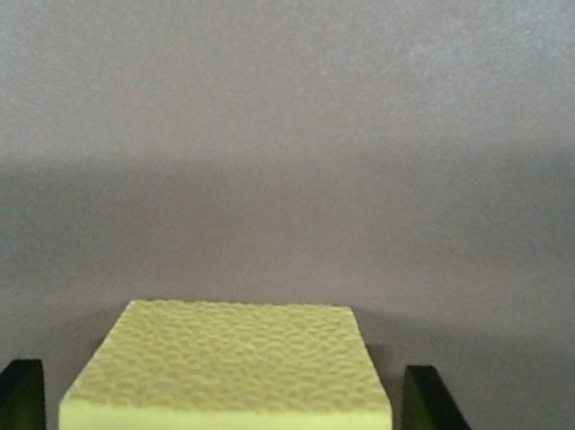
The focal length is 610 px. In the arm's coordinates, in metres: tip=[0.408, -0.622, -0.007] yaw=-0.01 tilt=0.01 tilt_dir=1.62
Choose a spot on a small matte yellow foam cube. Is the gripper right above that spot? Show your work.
Small matte yellow foam cube: at (215, 418)
Spot straight below the gripper: (224, 395)
Offset right in the image ≈ 0.002 m
Offset up in the image ≈ 0.022 m (measured in the arm's xy plane; from this camera angle, the point appears below the landing spot)
Image right, in the arm's axes = (cos(yaw), sin(yaw)) = (cos(-0.01), sin(-0.01)) = (1.000, -0.010)
Image up, in the arm's axes = (-sin(yaw), cos(yaw)) = (0.010, 1.000)
Move = offset right × image right + offset up × image up = 0.002 × (1.000, -0.010) + 0.022 × (0.010, 1.000) = (0.002, 0.022) m
New position = tip + move = (0.408, -0.622) + (0.002, 0.022) = (0.410, -0.600) m
Distance to move = √(0.002² + 0.022²) = 0.022 m
Lined up (within 0.02 m)? 0.022 ≥ 0.02, so no
